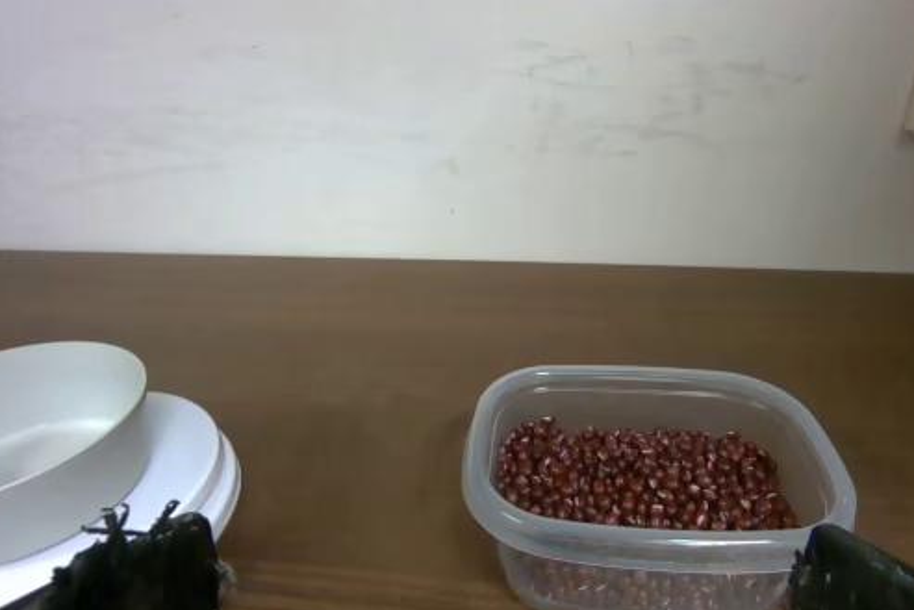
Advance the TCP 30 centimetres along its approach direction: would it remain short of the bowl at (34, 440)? no
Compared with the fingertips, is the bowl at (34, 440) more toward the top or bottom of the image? top
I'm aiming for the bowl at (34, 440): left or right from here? left
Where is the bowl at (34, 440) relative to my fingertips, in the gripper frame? left: 24.8 centimetres, then down: 10.8 centimetres, then forward: 18.2 centimetres
